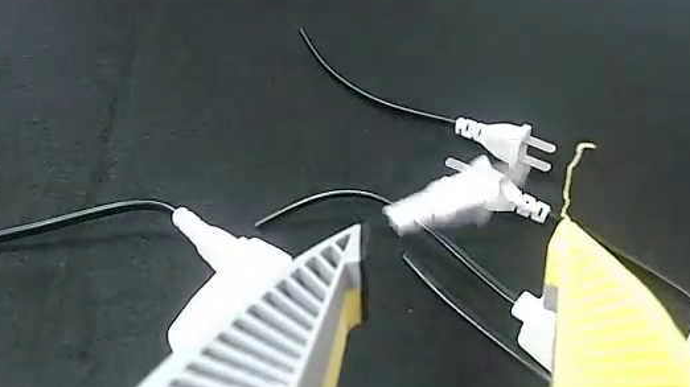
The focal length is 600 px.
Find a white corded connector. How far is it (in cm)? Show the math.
Pixel: (506, 140)
Edge pixels: (502, 162), (506, 122)
Size in pixels = √((506 - 502)² + (162 - 122)²) = 40 px
True size ≈ 2.1 cm
Distance = focal length × true size / size in pixels = 600 × 2.1 / 40 = 31.5 cm
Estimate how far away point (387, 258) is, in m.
0.270
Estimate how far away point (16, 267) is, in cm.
25.3
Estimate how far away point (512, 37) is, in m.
0.408
